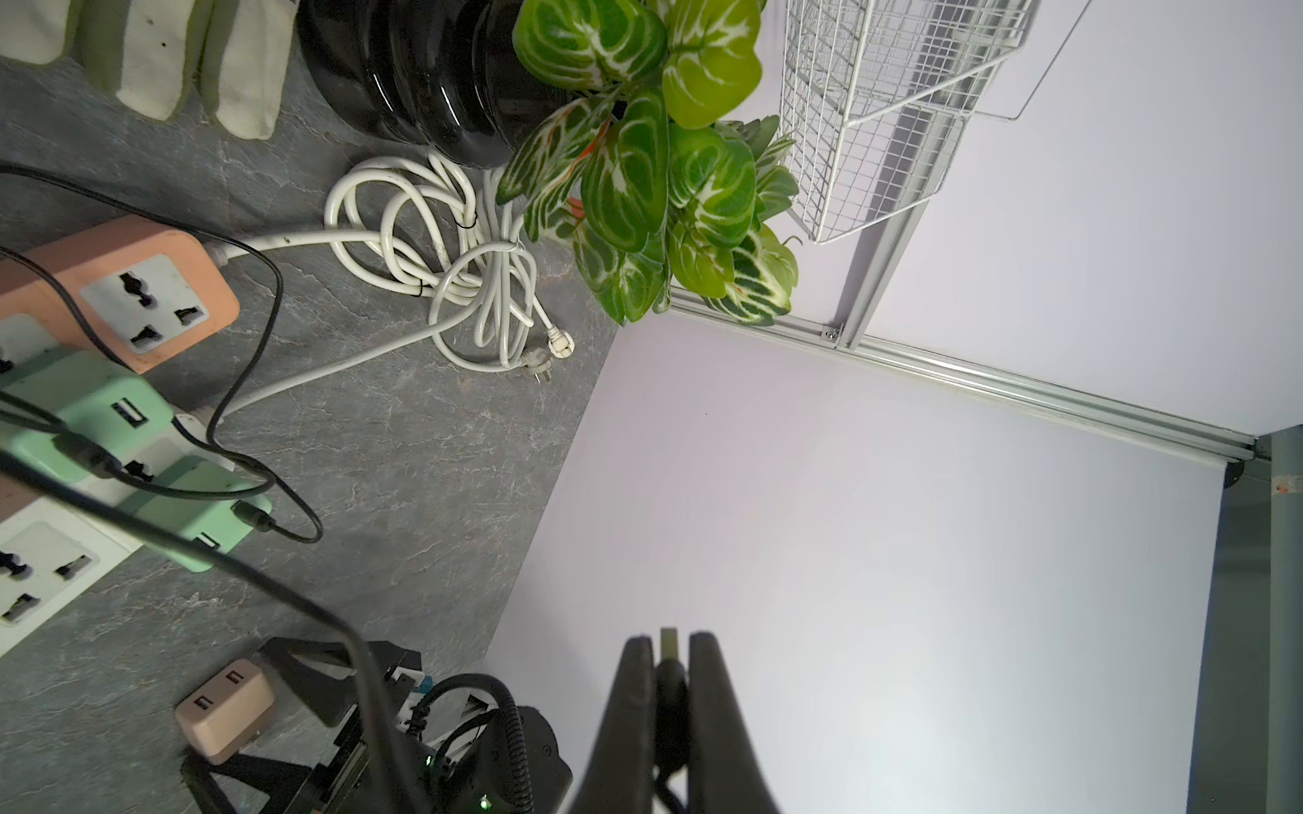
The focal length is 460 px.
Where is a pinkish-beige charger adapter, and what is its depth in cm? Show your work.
Pixel: (224, 713)
Edge pixels: (206, 683), (252, 739)
Apparent size = √((252 − 206)² + (739 − 683)²) = 72 px
Physical size ≈ 5.0 cm
Distance = focal length × physical size ÷ apparent size = 460 × 5.0 ÷ 72 = 31.9 cm
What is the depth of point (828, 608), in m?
0.691
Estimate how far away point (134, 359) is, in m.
0.210
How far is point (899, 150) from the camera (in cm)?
44.6
